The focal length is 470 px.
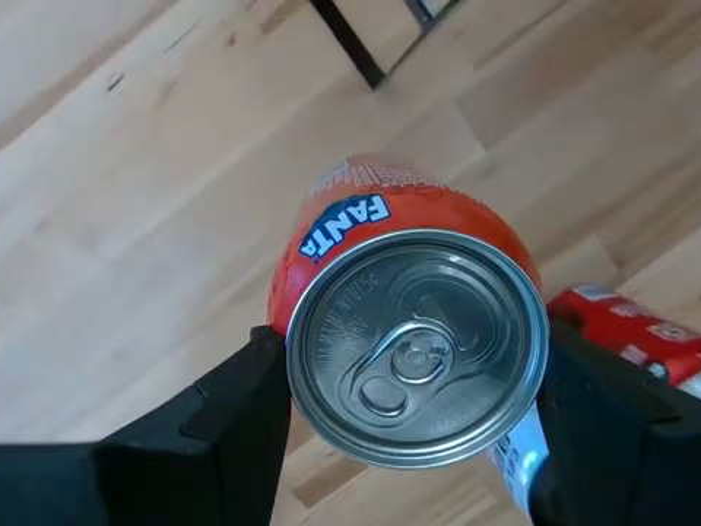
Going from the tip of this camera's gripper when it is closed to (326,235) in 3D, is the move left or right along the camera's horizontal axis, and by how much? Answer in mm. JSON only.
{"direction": "left", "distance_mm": 17}

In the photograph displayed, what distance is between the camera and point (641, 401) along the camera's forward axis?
0.067m

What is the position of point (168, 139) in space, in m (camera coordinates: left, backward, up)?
(0.109, -0.286, 0.074)

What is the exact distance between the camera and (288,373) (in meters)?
0.093

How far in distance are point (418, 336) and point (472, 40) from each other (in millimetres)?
249

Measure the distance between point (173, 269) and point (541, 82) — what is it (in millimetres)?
260

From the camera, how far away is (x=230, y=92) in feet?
0.926

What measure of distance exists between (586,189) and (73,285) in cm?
33.8

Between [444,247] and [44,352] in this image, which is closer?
[444,247]

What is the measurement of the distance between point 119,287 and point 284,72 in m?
0.170

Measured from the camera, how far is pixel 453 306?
0.092 m

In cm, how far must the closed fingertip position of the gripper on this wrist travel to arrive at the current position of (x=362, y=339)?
1.9

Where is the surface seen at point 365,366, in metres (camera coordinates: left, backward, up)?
(-0.003, -0.095, -0.021)

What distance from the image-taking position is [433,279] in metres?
0.091

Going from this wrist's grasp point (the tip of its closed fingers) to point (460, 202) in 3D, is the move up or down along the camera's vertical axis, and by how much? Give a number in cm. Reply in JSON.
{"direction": "up", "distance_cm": 3.2}

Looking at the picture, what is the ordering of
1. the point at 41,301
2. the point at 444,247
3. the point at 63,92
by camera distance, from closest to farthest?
1. the point at 444,247
2. the point at 63,92
3. the point at 41,301

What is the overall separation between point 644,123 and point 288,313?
306 mm

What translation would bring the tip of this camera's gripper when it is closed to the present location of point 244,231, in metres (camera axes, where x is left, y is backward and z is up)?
(0.079, -0.192, 0.040)

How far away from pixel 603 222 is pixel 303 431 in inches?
9.95

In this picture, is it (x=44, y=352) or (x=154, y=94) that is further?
(x=44, y=352)

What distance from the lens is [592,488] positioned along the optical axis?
2.79 inches

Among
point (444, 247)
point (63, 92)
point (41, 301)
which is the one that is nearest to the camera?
point (444, 247)

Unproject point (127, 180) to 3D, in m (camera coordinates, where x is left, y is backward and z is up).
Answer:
(0.136, -0.290, 0.050)

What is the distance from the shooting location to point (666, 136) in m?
0.303

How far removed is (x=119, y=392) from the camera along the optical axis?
1.049ft

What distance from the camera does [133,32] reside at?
0.272 m

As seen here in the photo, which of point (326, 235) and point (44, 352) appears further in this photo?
point (44, 352)
